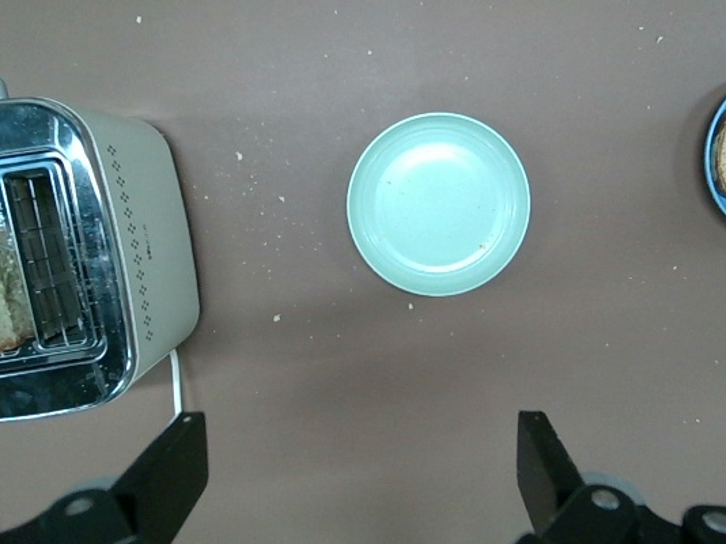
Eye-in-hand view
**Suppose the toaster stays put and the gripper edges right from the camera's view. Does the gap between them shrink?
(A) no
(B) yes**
(A)

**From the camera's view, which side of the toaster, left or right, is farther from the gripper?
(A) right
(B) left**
(B)

